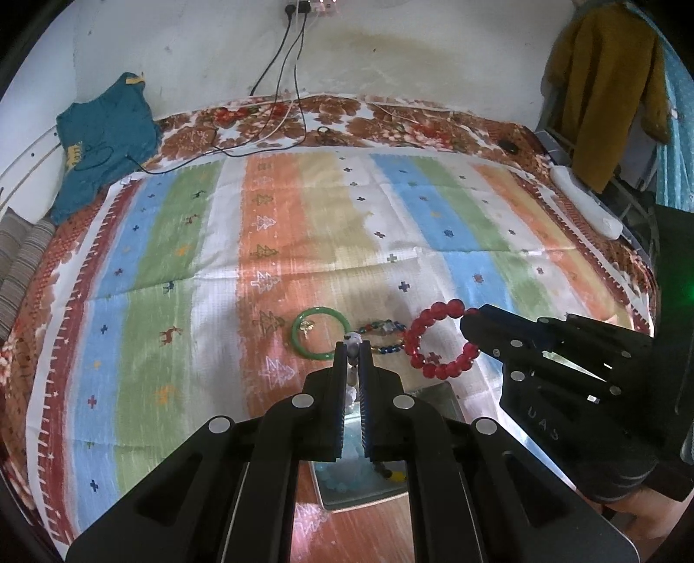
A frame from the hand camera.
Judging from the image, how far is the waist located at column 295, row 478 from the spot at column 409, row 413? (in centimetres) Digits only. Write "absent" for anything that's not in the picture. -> absent
